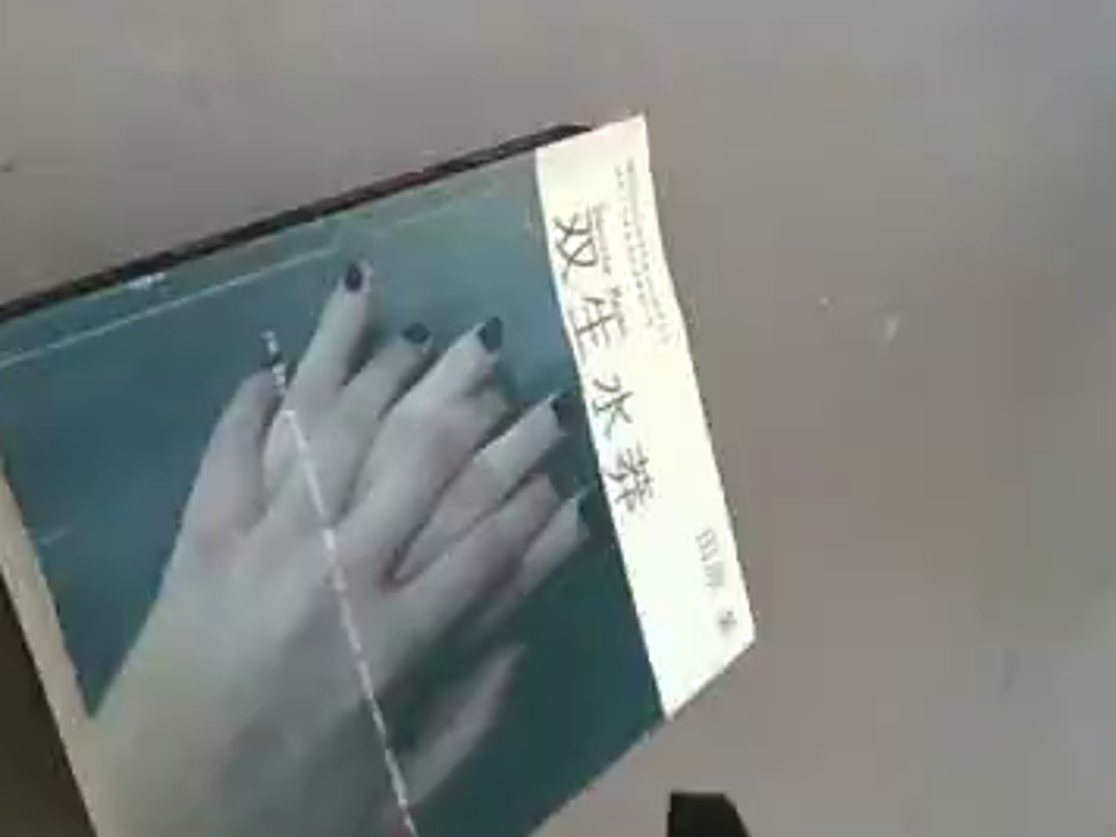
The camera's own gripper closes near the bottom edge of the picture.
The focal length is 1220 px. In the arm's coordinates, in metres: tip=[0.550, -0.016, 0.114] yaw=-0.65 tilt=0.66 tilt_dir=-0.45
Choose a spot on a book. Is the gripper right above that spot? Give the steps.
Book: pixel (346, 590)
Where the gripper would land: (69, 691)
Error right in the image ~ 0.067 m
Error up in the image ~ 0.012 m
Image right, in the arm's axes = (cos(yaw), sin(yaw)) = (cos(-0.65), sin(-0.65)) = (0.796, -0.605)
Image up, in the arm's axes = (-sin(yaw), cos(yaw)) = (0.605, 0.796)
Move = error right * image right + error up * image up = 0.067 * (0.796, -0.605) + 0.012 * (0.605, 0.796) = (0.061, -0.031) m
Goal = tip + move = (0.550, -0.016) + (0.061, -0.031) = (0.611, -0.047) m
Distance to move = sqrt(0.061**2 + (-0.031)**2) = 0.068 m
Lined up (within 0.02 m)? 0.068 >= 0.02, so no
